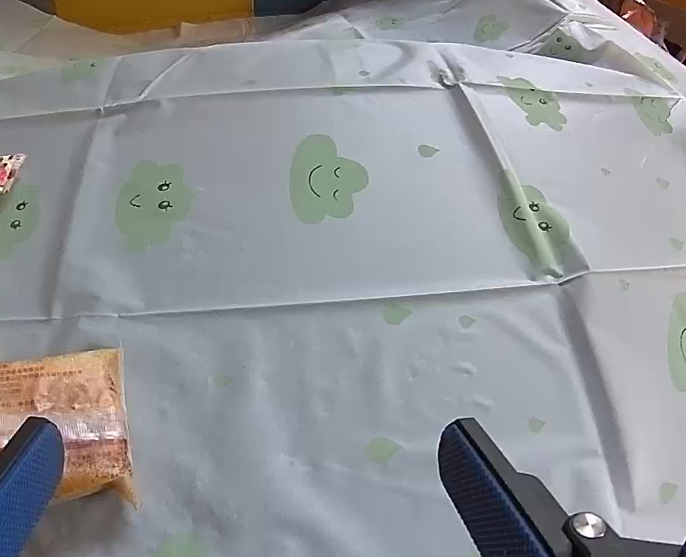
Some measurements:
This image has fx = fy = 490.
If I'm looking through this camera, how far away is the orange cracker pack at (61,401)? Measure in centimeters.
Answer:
It's about 15.9 centimeters away.
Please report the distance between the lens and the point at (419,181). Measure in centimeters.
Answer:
Around 27.6 centimeters.
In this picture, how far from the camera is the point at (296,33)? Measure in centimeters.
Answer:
60.2 centimeters.
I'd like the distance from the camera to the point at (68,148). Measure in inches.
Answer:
The depth is 10.8 inches.
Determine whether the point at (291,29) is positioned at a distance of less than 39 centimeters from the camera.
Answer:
No
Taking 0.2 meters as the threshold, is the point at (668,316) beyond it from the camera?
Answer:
Yes
